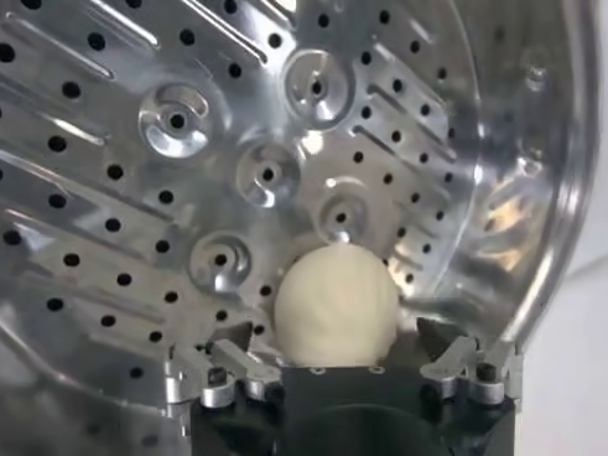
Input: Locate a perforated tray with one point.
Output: [229, 161]
